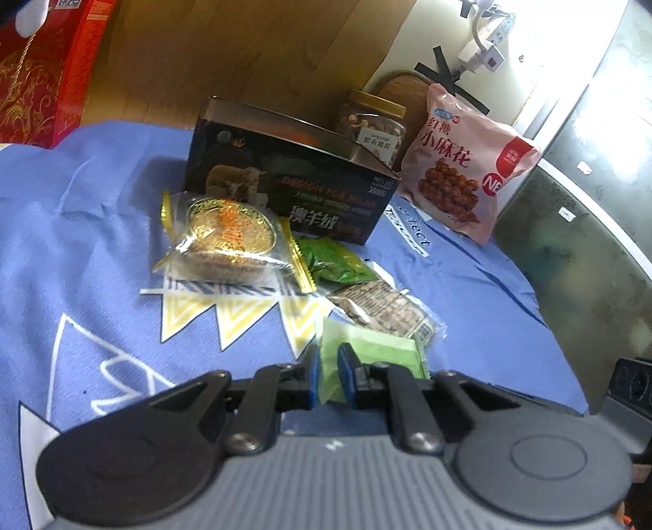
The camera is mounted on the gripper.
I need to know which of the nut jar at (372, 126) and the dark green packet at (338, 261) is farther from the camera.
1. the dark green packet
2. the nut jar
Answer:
2
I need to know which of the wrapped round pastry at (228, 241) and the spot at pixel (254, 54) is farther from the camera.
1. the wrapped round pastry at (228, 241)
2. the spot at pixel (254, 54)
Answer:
2
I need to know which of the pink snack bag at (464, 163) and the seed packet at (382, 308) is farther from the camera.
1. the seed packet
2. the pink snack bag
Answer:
2
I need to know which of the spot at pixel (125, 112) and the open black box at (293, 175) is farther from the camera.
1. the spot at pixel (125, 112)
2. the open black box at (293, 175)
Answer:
1
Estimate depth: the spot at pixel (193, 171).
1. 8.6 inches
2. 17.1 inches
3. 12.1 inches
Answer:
1
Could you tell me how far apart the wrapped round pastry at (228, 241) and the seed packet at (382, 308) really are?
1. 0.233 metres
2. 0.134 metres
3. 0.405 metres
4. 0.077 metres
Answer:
2
